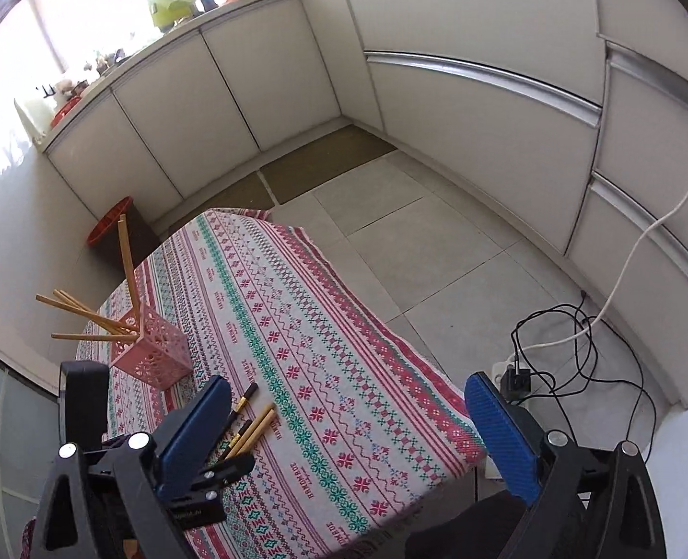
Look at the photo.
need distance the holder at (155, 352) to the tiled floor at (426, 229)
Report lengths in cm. 67 cm
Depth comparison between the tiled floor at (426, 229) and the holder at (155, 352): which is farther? the tiled floor
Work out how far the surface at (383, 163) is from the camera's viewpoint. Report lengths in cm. 100 cm
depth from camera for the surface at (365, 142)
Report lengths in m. 1.13 m
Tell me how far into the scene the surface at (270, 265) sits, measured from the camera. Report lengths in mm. 432 mm
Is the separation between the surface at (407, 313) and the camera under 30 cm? no
